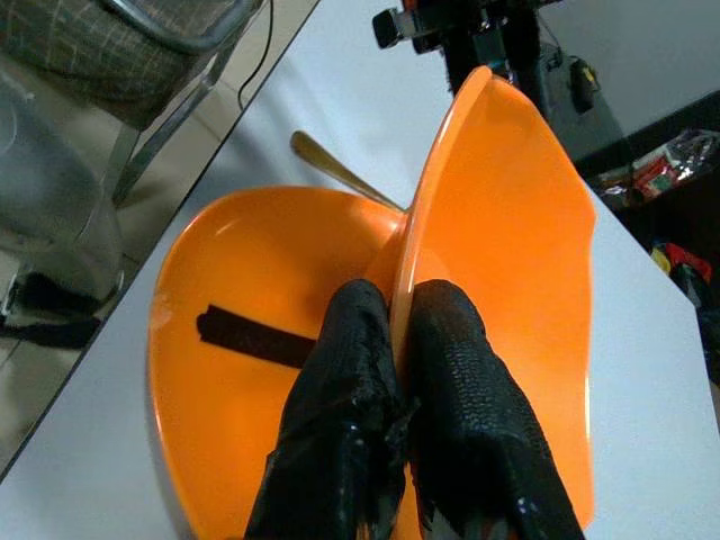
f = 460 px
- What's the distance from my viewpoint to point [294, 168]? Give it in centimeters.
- Point [294, 168] sits about 26.4 cm away.
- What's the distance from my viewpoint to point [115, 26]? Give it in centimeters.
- Point [115, 26] sits about 50.9 cm away.
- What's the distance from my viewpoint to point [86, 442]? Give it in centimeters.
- Point [86, 442] sits about 15.9 cm away.
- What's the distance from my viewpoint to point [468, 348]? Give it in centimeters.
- Point [468, 348] sits about 6.8 cm away.
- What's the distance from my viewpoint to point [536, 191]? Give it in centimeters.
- Point [536, 191] sits about 16.5 cm away.
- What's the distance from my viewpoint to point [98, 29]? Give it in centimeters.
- Point [98, 29] sits about 51.1 cm away.
